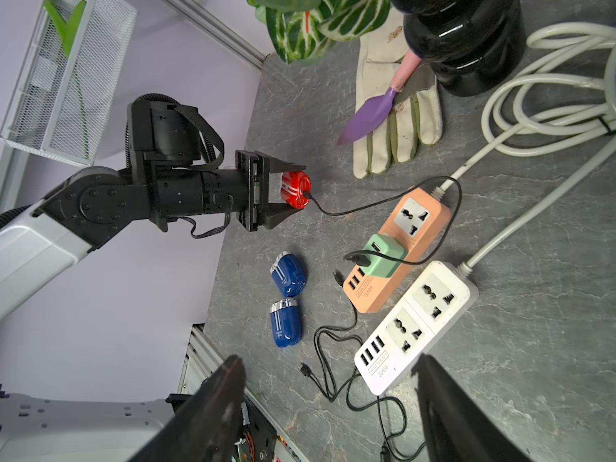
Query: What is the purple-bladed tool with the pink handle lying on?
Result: A pair of gloves
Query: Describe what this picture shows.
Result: A robot arm holds a red object with a black cable above a grey surface with two power strips, loose cables, two blue objects, work gloves and a small purple tool.
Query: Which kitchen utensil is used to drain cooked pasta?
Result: A colander
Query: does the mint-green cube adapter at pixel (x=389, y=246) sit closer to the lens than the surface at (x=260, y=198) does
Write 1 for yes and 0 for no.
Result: 1
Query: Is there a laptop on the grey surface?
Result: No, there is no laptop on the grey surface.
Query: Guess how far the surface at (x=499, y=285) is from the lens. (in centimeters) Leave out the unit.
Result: 24.7
